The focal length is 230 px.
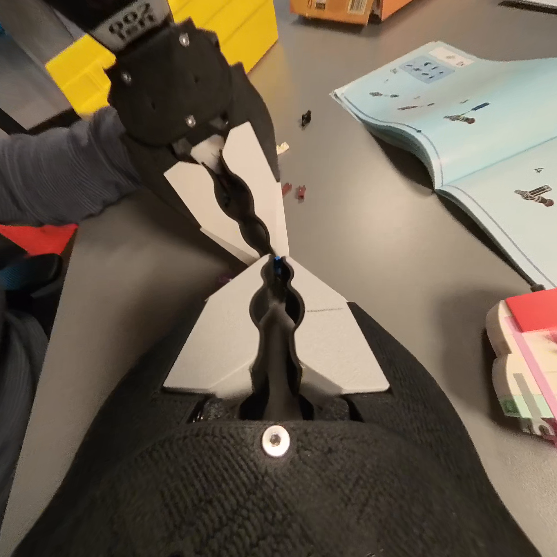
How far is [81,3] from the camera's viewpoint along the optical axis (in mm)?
87

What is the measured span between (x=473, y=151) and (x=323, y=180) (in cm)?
10.9

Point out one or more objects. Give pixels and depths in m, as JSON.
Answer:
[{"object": "yellow bin", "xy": [229, 33], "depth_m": 0.312}, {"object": "orange box", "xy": [346, 12], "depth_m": 0.324}, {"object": "open light-blue booklet", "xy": [467, 120], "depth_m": 0.169}]

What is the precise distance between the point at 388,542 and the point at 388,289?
132mm

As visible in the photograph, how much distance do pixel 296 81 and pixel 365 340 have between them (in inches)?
14.52

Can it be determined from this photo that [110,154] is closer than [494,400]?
No

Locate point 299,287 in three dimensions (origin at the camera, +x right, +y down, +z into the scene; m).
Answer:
(0.010, 0.004, 0.104)

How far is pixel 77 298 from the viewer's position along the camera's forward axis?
23.7 centimetres

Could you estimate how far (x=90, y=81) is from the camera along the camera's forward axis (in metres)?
0.351

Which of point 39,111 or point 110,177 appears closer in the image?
point 110,177

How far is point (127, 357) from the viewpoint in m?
0.186

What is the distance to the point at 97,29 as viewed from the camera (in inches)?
4.10

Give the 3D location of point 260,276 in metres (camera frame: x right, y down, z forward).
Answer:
(-0.009, -0.001, 0.112)

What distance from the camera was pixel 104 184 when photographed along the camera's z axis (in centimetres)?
27.1

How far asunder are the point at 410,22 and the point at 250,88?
0.321m

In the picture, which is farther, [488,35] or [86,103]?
[86,103]

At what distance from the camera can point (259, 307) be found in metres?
0.102

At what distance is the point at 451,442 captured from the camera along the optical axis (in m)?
0.053
